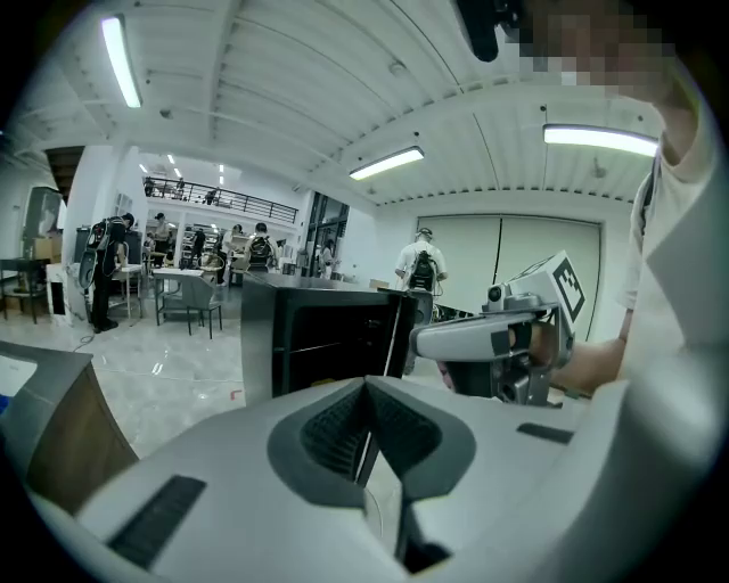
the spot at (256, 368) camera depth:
363mm
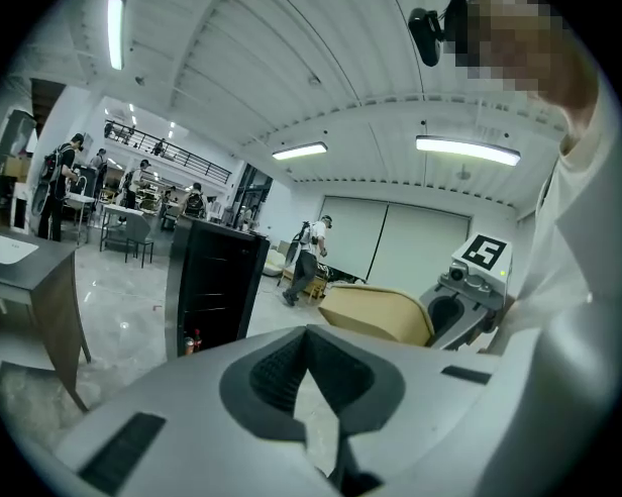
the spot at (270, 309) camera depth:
2248mm
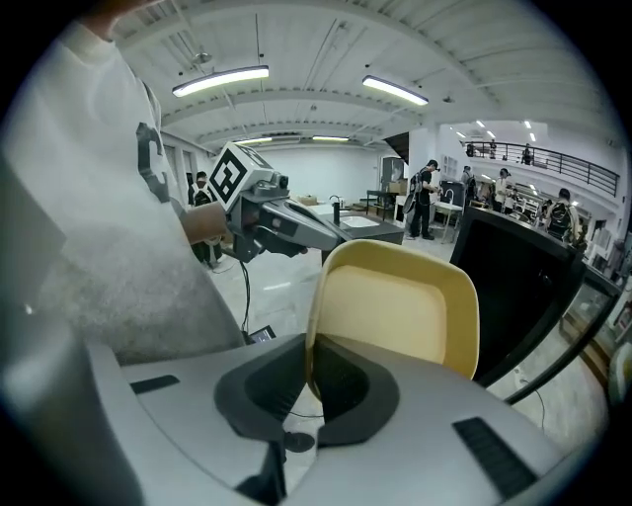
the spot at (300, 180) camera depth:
4944mm
